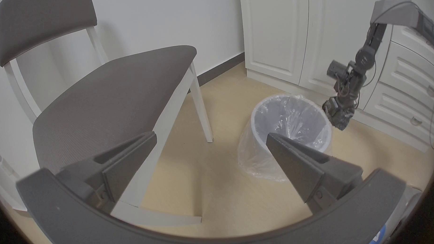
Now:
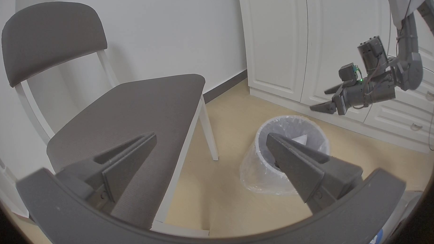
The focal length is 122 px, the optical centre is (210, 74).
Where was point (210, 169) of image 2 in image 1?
[204, 151]
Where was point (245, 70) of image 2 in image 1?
[242, 52]
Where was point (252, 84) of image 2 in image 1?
[249, 66]
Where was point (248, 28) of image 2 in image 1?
[246, 6]
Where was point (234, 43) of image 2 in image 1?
[231, 23]
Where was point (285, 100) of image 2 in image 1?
[282, 82]
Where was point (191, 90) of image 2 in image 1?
[180, 61]
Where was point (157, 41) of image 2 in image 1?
[150, 18]
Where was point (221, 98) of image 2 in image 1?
[217, 80]
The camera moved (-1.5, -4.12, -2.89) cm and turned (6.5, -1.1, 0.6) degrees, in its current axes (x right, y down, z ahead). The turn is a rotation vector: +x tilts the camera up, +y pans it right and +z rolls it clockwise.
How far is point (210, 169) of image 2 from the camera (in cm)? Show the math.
In image 1: (204, 151)
Lens distortion: too large to triangulate
Estimated depth ≈ 46.8 cm
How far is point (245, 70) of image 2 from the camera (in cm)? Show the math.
In image 1: (242, 52)
Lens distortion: small
With the camera's turn undone = (242, 52) rotated by (-6.5, 1.1, -0.6) degrees = (244, 66)
Shift in y = 66 - 70 = -4 px, too small to triangulate
Estimated depth ≈ 119.5 cm
